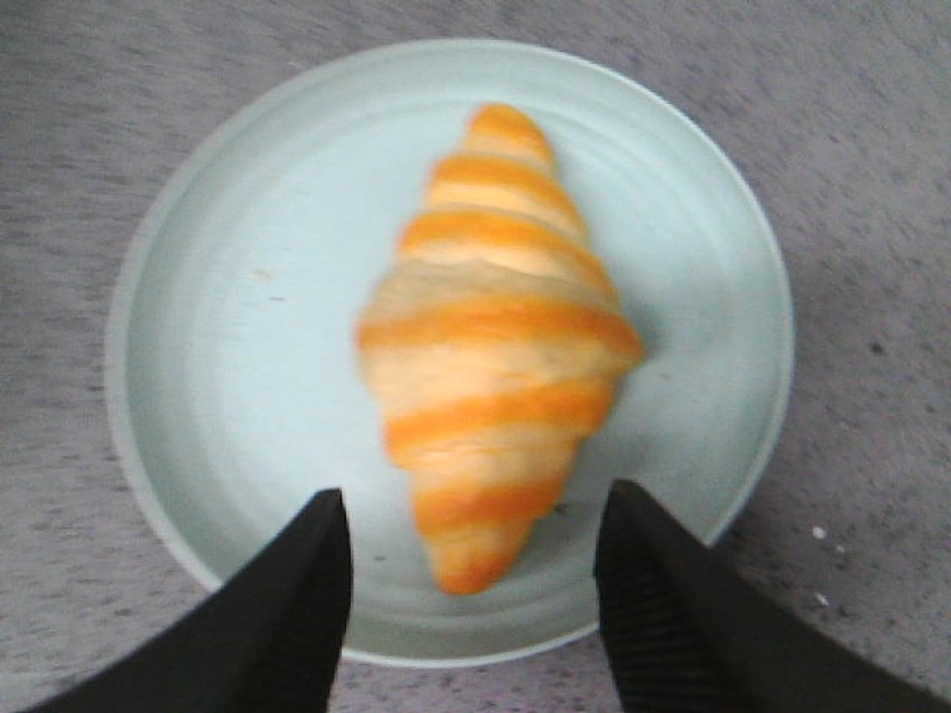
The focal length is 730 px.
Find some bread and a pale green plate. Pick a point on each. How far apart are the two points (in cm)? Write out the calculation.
Bread: pixel (491, 349), depth ≈ 19.3 cm
Pale green plate: pixel (210, 329), depth ≈ 24.4 cm
Offset in the image plane ≈ 9.3 cm
Depth offset = 24.4 − 19.3 = 5.1 cm
Straight-line distance = √(offset in the image plane² + depth offset²) = √(9.3² + 5.1²) = 10.6 cm
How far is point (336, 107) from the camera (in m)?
0.265
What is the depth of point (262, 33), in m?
0.296
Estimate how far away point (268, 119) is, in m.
0.257
